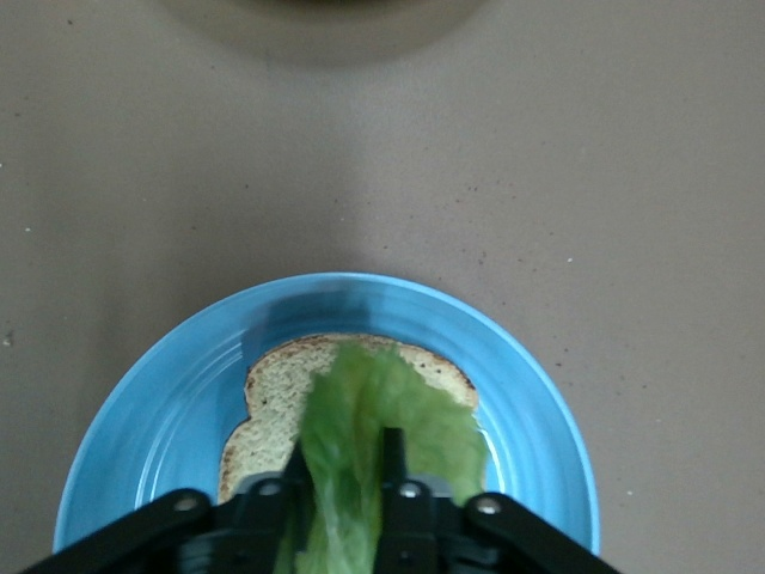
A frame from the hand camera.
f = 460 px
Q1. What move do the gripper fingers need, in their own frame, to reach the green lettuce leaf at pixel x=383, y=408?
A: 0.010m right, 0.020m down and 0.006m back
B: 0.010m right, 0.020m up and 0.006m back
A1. B

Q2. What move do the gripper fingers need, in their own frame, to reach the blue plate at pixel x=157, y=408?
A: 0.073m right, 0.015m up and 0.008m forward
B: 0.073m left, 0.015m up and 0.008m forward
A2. B

